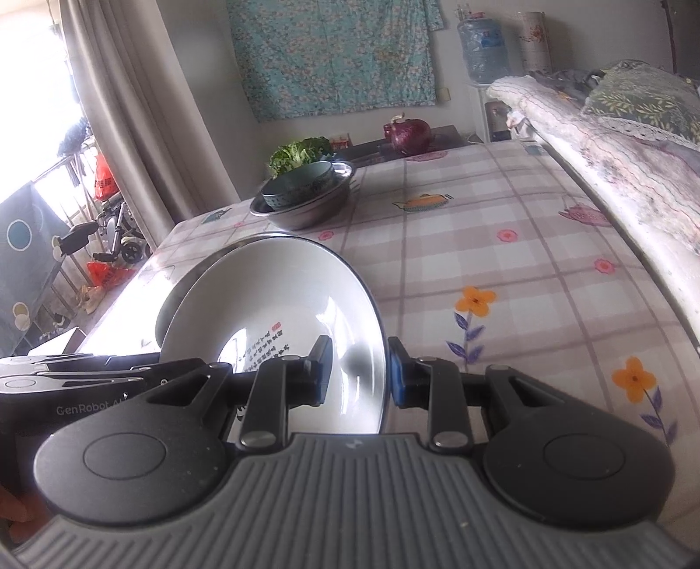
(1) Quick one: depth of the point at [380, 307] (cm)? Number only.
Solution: 28.8
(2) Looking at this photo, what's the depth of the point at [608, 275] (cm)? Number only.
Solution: 22.5
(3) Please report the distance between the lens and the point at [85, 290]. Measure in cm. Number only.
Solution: 172.7
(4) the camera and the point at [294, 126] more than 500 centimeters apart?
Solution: Nope
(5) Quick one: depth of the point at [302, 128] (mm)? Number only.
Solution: 2094
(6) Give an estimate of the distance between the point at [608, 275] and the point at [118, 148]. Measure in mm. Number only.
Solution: 1888
